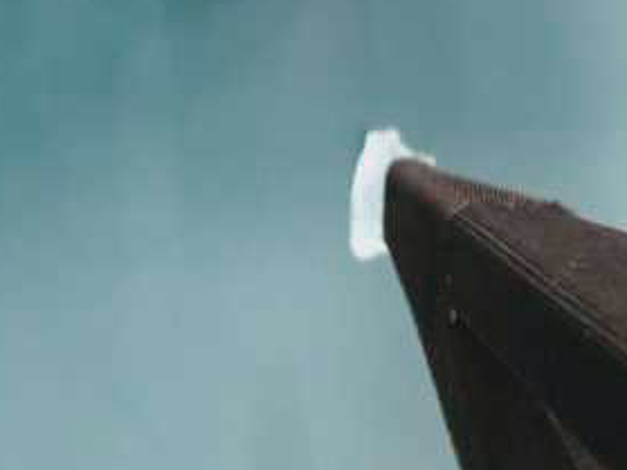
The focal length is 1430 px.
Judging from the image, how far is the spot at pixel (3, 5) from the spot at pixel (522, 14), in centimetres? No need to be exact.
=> roughly 7cm
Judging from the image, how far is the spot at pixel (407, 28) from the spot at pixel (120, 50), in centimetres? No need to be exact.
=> roughly 4cm
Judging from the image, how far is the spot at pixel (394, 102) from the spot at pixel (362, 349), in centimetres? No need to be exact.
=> roughly 3cm
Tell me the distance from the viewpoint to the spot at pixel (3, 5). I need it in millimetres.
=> roughly 196mm
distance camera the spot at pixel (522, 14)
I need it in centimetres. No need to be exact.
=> roughly 20cm
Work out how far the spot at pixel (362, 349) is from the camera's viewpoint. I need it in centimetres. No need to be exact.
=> roughly 20cm
